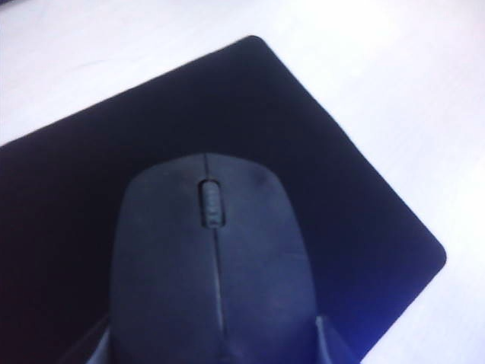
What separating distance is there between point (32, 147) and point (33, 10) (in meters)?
0.086

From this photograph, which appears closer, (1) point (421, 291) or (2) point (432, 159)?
(1) point (421, 291)

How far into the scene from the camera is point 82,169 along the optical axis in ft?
0.542

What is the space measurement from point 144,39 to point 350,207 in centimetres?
15.2

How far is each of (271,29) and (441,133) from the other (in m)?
0.133

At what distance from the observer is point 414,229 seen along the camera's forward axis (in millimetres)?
196

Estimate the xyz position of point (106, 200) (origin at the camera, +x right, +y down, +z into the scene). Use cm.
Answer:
(-6.3, 0.9, 16.2)

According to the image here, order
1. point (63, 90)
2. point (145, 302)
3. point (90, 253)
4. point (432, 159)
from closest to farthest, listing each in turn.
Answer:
point (145, 302) < point (90, 253) < point (63, 90) < point (432, 159)

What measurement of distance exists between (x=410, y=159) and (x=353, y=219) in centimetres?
6.2

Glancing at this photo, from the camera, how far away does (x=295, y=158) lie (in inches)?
7.66

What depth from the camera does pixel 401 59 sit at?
0.813 feet

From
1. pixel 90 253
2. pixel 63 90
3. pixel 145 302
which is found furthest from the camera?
pixel 63 90

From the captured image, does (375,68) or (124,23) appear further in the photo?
(375,68)

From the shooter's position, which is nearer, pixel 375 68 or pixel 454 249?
pixel 454 249

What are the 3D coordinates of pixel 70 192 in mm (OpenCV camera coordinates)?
(-79, 5, 160)

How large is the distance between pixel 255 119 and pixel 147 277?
12.5 cm

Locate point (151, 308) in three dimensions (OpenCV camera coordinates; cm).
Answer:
(-2.3, 3.3, 9.0)

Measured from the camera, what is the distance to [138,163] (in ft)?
0.566

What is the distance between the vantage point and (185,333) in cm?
8.6

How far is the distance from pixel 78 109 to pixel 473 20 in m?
0.314

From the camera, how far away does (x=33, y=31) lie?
189mm

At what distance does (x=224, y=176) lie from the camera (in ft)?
0.379

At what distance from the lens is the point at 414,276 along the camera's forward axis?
184mm
